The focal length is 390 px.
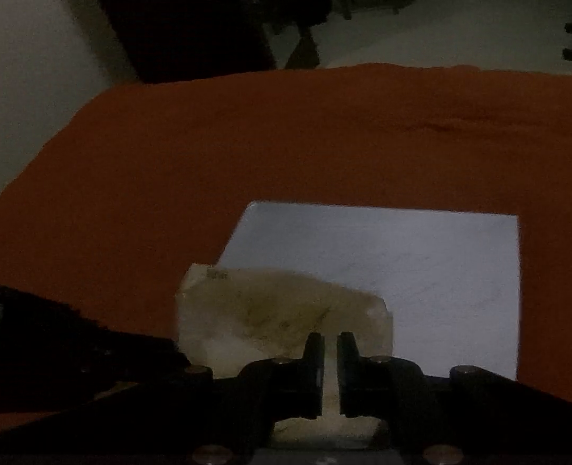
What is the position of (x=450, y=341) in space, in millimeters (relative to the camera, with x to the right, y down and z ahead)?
(172, 114, 378)

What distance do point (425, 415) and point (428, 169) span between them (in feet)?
1.777

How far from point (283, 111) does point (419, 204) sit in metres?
0.374

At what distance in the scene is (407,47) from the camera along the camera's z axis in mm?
1891

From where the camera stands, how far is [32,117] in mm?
1187

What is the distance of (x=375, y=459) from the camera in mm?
53

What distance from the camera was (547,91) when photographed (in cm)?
57.7

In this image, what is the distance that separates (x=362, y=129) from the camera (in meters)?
0.659

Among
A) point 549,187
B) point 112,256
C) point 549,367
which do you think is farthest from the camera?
point 112,256

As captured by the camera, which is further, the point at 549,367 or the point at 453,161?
the point at 453,161

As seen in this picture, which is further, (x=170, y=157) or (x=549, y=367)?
(x=170, y=157)

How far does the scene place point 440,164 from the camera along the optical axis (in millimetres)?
559

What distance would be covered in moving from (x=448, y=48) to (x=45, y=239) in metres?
1.957

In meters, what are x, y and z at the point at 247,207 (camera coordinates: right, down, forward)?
(-0.061, -0.040, 0.619)

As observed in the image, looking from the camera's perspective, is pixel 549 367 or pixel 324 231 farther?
pixel 324 231

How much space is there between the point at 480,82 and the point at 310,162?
368 millimetres

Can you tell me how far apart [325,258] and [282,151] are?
257 mm

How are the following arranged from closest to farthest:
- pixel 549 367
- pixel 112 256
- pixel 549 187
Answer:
1. pixel 549 367
2. pixel 549 187
3. pixel 112 256

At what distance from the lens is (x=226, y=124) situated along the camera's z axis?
80.5cm

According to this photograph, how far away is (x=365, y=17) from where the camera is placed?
232.0 centimetres

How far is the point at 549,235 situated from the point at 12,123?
152.4 centimetres

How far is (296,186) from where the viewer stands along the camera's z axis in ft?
2.020

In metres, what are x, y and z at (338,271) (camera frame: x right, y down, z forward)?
(0.065, 0.048, 0.483)
